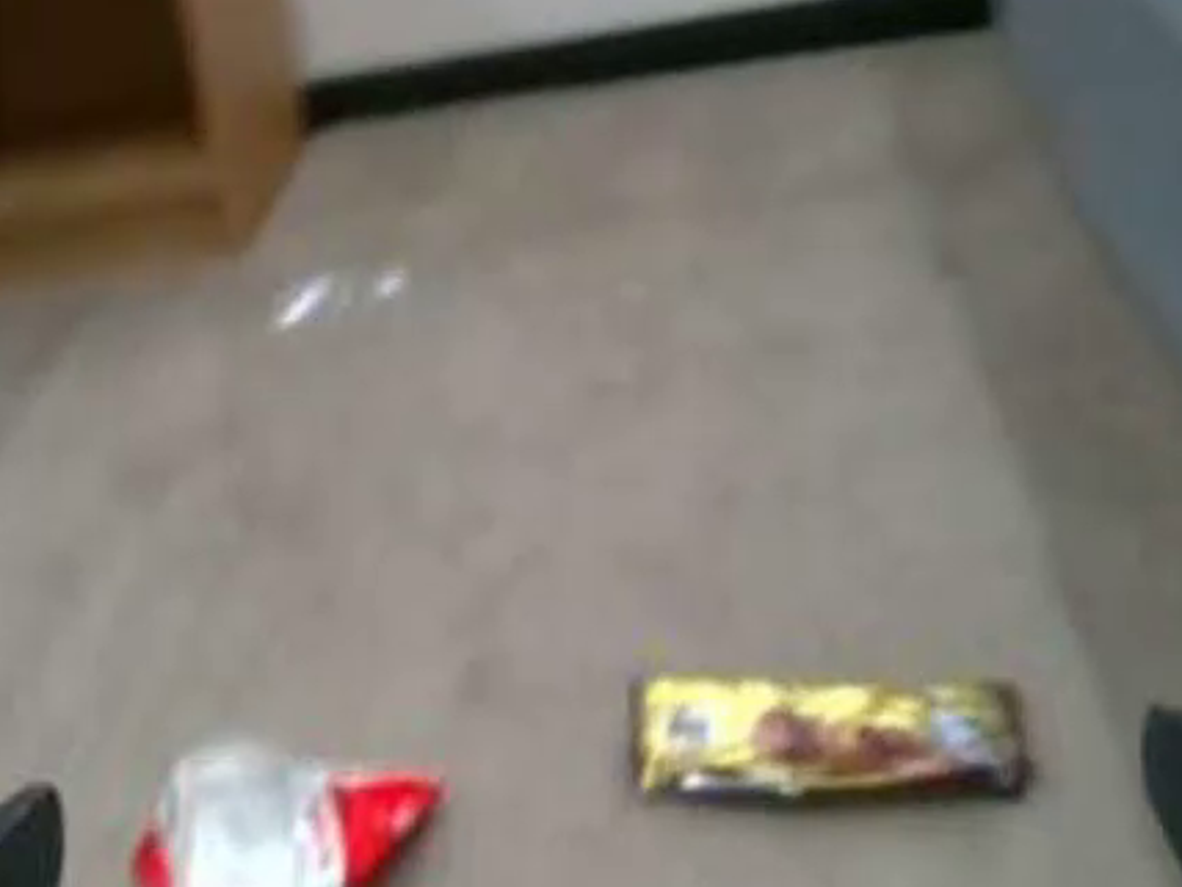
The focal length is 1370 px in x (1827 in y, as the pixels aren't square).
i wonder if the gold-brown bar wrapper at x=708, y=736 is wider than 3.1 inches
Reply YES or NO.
NO

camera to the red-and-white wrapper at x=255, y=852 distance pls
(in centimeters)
Its depth is about 69.1 centimeters.

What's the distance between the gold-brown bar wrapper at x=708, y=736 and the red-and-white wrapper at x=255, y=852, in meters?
I'd say 0.239 meters.

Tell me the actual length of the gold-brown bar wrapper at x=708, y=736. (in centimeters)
Maybe 19.8 centimeters.

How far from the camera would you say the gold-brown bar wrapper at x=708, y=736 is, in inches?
Around 28.3 inches.

